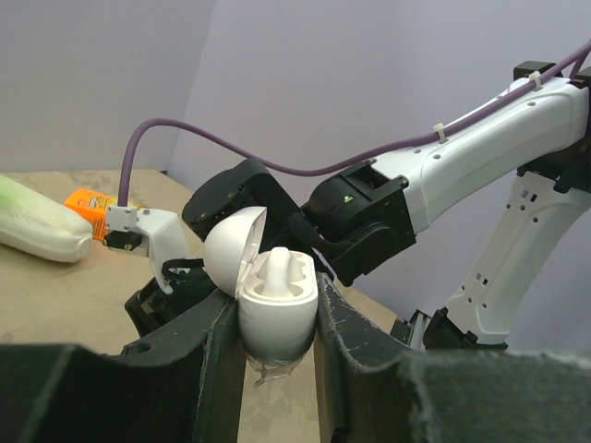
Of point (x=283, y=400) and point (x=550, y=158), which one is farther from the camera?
Point (x=283, y=400)

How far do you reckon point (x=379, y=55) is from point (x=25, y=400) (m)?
0.790 metres

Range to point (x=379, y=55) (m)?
0.714 metres

